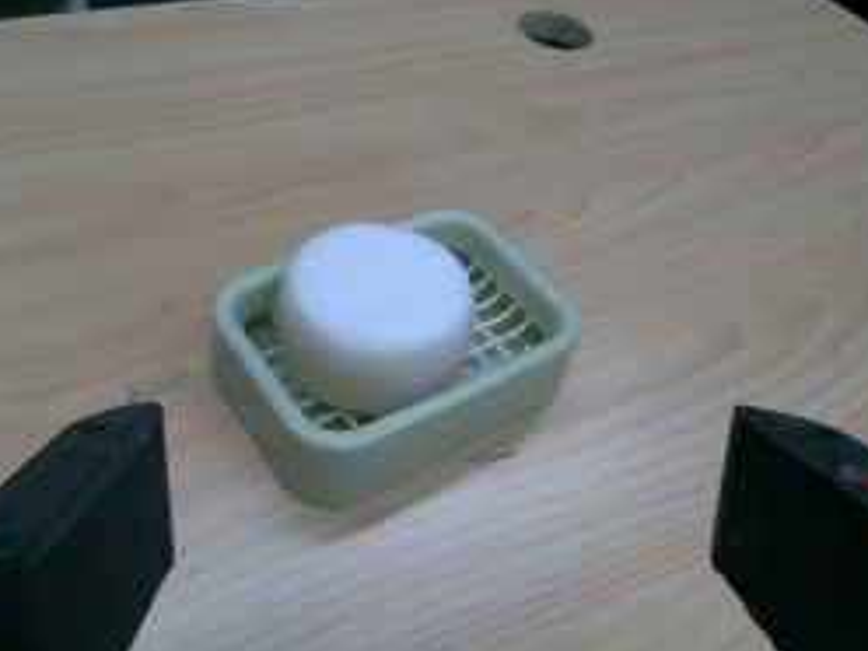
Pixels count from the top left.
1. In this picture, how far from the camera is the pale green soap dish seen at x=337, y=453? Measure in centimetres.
~23.3 cm
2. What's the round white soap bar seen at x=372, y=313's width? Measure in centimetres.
~6.2 cm
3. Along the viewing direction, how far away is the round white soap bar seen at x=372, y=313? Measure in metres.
~0.239 m
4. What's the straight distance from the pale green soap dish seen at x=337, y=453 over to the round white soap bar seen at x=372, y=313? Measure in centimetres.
~4.5 cm
